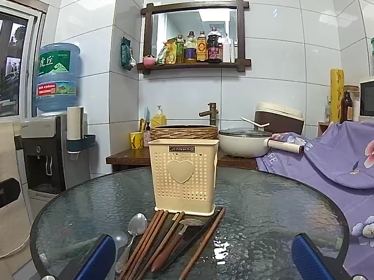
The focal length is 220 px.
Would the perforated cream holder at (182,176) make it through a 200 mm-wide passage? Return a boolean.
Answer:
True
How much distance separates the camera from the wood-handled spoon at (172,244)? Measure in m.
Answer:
0.332
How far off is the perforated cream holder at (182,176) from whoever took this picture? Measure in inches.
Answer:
17.7
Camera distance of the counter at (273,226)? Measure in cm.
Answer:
41.8
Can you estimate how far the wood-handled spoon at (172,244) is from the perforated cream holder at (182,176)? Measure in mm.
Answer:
159
